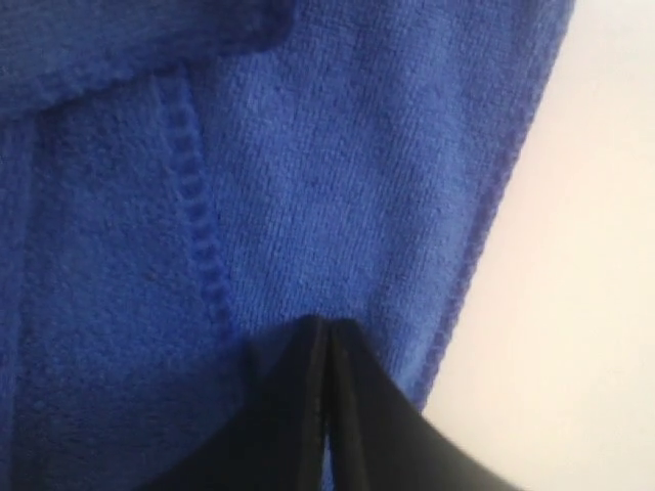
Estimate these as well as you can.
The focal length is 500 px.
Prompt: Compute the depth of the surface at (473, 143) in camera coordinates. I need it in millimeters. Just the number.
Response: 115

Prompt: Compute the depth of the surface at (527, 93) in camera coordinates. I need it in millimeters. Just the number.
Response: 114

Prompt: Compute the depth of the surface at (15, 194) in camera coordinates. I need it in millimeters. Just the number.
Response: 88

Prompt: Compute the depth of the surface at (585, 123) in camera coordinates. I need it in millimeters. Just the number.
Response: 122

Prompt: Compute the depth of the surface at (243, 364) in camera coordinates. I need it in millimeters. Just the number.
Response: 113

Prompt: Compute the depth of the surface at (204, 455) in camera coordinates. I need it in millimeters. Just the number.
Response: 65

